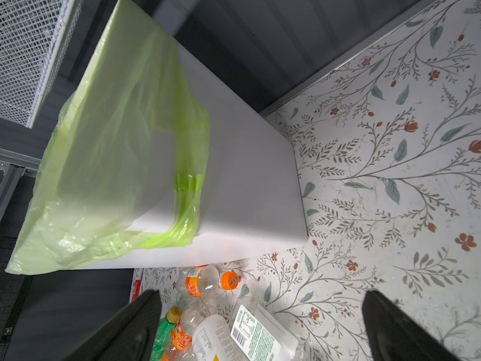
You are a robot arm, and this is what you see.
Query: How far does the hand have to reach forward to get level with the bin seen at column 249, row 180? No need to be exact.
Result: 0.17 meters
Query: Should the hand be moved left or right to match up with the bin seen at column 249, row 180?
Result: Left
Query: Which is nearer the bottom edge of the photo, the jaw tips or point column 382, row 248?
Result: The jaw tips
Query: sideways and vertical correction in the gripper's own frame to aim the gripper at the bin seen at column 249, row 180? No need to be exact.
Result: Left 0.01 meters / down 0.03 meters
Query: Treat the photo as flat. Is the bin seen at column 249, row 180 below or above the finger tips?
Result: Above
